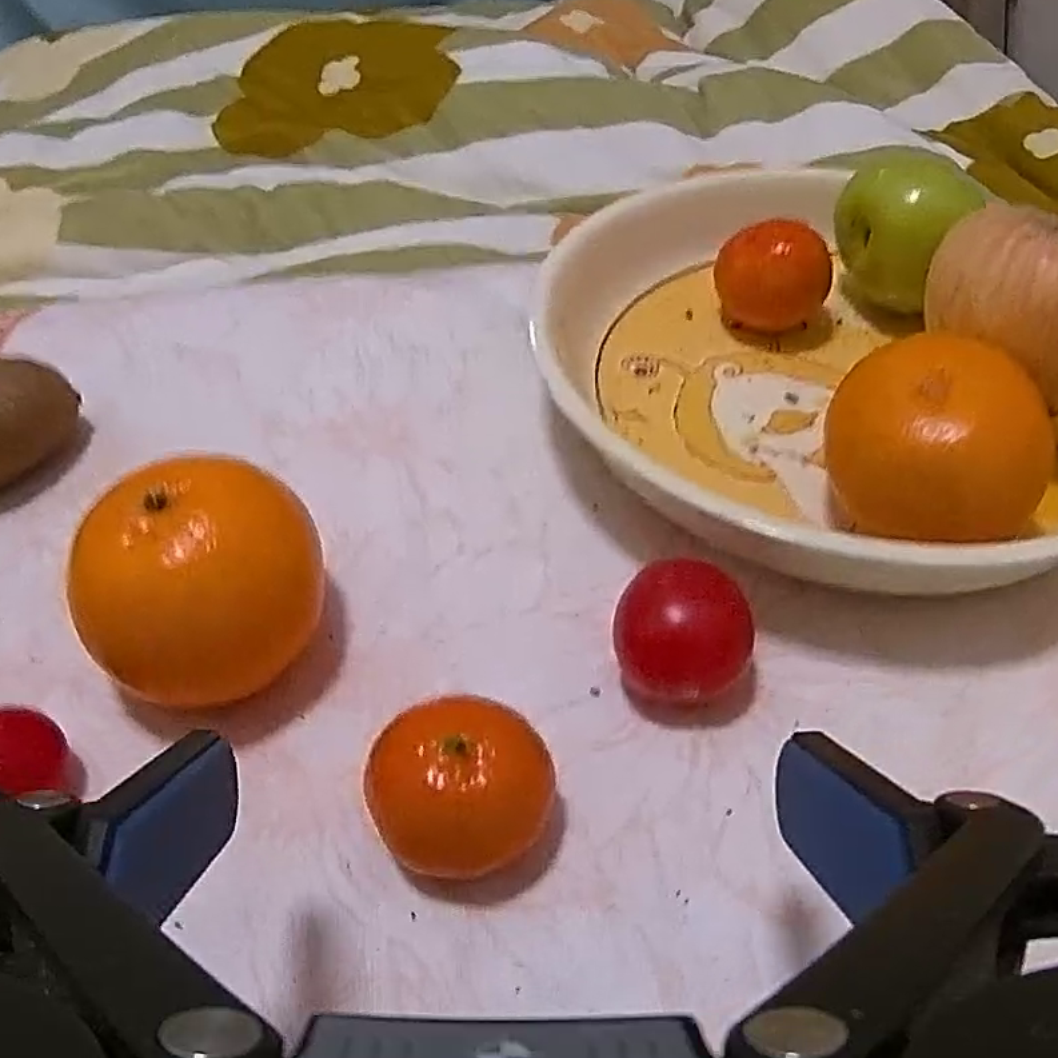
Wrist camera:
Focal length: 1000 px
### Not the pixel distance, the real one: how far is the pink-white cloth near x=459, y=438 from the small orange mandarin near x=459, y=787?
13.3 centimeters

### I need the width of the small orange mandarin.
3.7 centimeters

